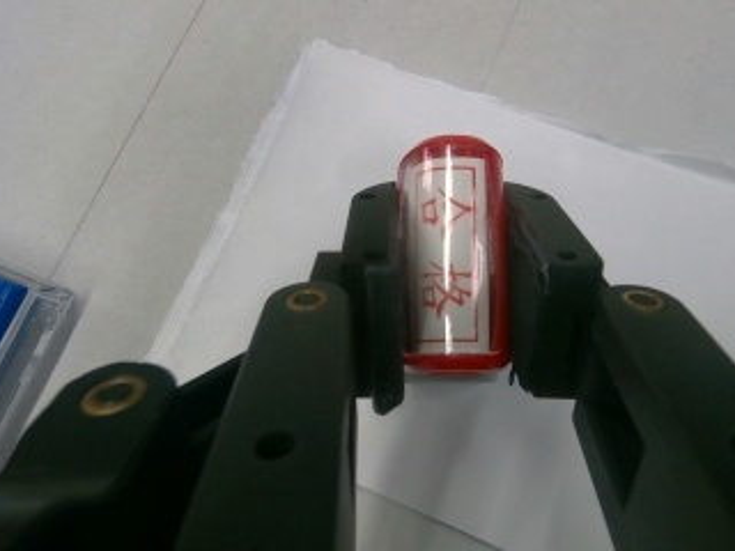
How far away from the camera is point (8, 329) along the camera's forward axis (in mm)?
131

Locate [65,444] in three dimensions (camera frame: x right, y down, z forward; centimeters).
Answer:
(-3.3, 1.8, 5.7)

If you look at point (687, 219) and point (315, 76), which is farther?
point (315, 76)

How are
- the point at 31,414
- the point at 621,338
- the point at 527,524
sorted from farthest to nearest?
the point at 31,414, the point at 527,524, the point at 621,338

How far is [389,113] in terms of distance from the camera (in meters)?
0.140

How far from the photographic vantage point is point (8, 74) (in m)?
0.162

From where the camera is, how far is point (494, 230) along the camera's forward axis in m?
0.101

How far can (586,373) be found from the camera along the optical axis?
0.081 metres

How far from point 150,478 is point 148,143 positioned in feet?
0.389

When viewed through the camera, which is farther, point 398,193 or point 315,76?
point 315,76

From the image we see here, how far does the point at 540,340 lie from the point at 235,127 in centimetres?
10.9

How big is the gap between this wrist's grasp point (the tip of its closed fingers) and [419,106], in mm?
54

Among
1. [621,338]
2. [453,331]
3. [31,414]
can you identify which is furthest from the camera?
[31,414]

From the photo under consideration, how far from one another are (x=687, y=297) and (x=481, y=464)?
6.9 cm

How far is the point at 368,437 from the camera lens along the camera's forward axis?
125mm

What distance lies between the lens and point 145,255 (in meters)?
0.145

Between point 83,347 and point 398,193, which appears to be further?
point 83,347

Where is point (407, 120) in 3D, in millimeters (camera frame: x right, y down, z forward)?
(12, -43, 139)

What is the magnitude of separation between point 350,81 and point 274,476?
0.392 feet

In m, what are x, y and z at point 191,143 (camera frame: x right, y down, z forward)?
(-0.051, -0.038, 0.150)

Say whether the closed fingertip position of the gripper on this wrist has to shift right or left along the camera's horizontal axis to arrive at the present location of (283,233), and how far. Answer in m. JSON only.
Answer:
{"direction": "left", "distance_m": 0.037}

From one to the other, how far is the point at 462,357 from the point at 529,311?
0.053 ft

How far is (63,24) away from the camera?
16.4 centimetres

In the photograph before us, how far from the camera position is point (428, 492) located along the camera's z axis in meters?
0.121

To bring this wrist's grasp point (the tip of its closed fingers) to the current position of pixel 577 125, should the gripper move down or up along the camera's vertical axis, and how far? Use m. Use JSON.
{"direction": "up", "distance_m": 0.038}

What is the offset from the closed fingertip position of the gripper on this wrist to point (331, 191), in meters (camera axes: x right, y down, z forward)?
(-0.024, -0.018, 0.031)

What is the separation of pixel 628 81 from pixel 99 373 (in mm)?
147
